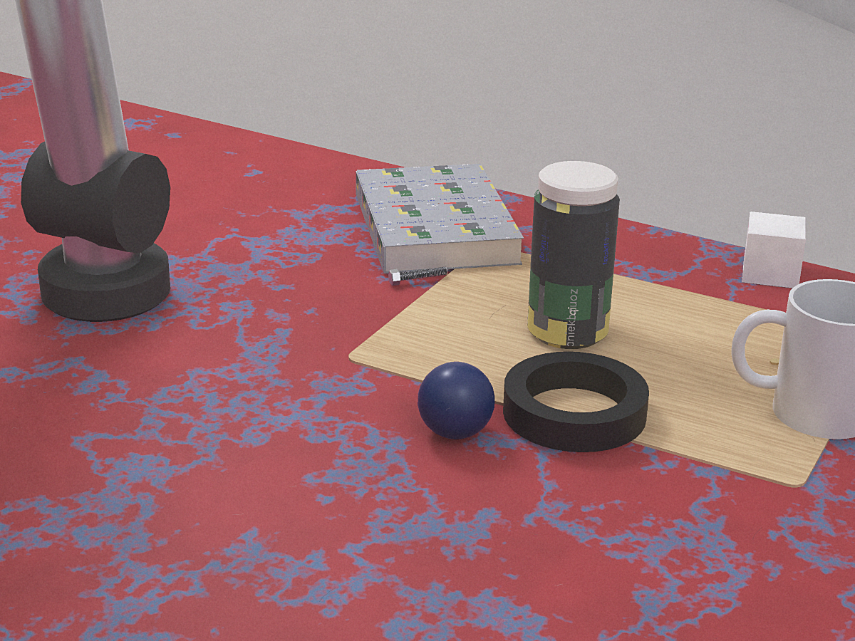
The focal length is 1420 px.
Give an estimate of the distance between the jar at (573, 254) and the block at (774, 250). 0.24 m
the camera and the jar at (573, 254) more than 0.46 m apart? Yes
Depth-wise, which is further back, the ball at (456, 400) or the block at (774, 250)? The block
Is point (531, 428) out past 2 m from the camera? No
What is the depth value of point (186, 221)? 1.40 m
